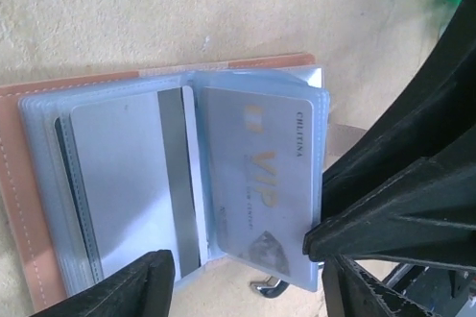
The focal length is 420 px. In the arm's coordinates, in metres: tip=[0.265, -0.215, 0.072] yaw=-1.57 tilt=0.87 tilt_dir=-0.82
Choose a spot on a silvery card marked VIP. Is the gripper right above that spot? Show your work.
Silvery card marked VIP: at (260, 190)
Where the gripper would land: (179, 222)
Error right in the picture ≈ 0.026 m
Error up in the picture ≈ 0.015 m
Picture right, in the arm's axes = (cos(yaw), sin(yaw)) = (cos(-1.57), sin(-1.57)) = (0.001, -1.000)
Picture up, in the arm's axes = (-sin(yaw), cos(yaw)) = (1.000, 0.001)
Move = error right × picture right + error up × picture up = 0.026 × (0.001, -1.000) + 0.015 × (1.000, 0.001) = (0.015, -0.026) m
Goal = tip + move = (0.265, -0.215) + (0.015, -0.026) = (0.280, -0.241) m
Length of the move = √(0.015² + (-0.026)²) = 0.030 m
Lined up (within 0.02 m)? 0.030 ≥ 0.02, so no
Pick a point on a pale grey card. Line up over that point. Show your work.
Pale grey card: at (126, 181)
Where the gripper would land: (179, 222)
Error right in the picture ≈ -0.024 m
Error up in the picture ≈ 0.024 m
Picture right, in the arm's axes = (cos(yaw), sin(yaw)) = (cos(-1.57), sin(-1.57)) = (0.001, -1.000)
Picture up, in the arm's axes = (-sin(yaw), cos(yaw)) = (1.000, 0.001)
Move = error right × picture right + error up × picture up = -0.024 × (0.001, -1.000) + 0.024 × (1.000, 0.001) = (0.024, 0.024) m
Goal = tip + move = (0.265, -0.215) + (0.024, 0.024) = (0.289, -0.191) m
Length of the move = √(0.024² + 0.024²) = 0.034 m
Already lined up (within 0.02 m)? 0.034 ≥ 0.02, so no
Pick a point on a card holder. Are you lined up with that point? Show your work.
Card holder: at (1, 181)
Where the gripper would land: (179, 222)
Error right in the picture ≈ -0.062 m
Error up in the picture ≈ 0.027 m
Picture right, in the arm's axes = (cos(yaw), sin(yaw)) = (cos(-1.57), sin(-1.57)) = (0.001, -1.000)
Picture up, in the arm's axes = (-sin(yaw), cos(yaw)) = (1.000, 0.001)
Move = error right × picture right + error up × picture up = -0.062 × (0.001, -1.000) + 0.027 × (1.000, 0.001) = (0.027, 0.062) m
Goal = tip + move = (0.265, -0.215) + (0.027, 0.062) = (0.292, -0.153) m
Length of the move = √(0.027² + 0.062²) = 0.068 m
Lined up (within 0.02 m)? 0.068 ≥ 0.02, so no
